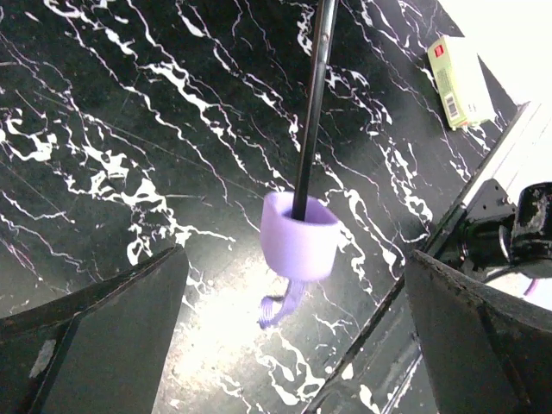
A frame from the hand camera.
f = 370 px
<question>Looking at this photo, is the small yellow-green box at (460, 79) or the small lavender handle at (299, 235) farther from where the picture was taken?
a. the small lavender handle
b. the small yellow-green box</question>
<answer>b.</answer>
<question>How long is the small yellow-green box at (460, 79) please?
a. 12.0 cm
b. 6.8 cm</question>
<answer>a.</answer>
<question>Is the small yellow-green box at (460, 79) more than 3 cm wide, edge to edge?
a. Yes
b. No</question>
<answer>a.</answer>
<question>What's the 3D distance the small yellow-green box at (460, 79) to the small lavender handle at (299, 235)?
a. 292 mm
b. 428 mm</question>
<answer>b.</answer>
